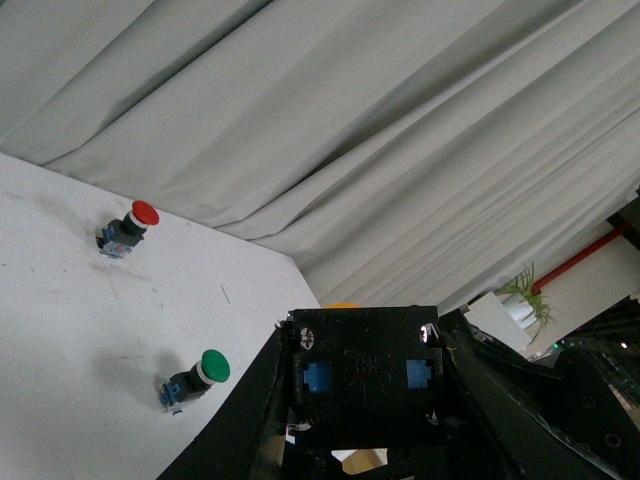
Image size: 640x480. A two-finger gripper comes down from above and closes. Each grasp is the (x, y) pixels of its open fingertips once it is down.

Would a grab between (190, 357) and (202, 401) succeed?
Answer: Yes

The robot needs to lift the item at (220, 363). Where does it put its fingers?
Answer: [[181, 357], [212, 402]]

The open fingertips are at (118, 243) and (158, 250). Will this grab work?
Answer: No

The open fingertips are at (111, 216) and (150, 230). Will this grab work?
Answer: Yes

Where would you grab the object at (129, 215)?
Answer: [[112, 208], [149, 241]]

